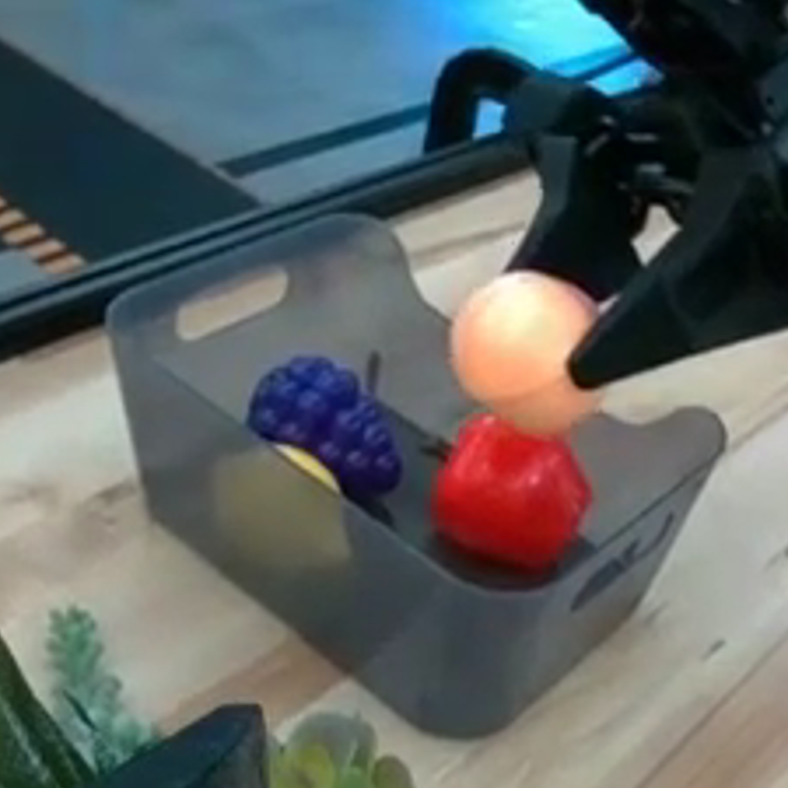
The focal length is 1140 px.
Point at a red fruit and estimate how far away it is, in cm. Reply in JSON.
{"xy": [513, 492], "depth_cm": 41.4}
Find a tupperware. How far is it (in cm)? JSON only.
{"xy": [386, 467], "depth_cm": 44.4}
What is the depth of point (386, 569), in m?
0.347
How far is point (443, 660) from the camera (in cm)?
35.4
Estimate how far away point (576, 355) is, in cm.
33.5
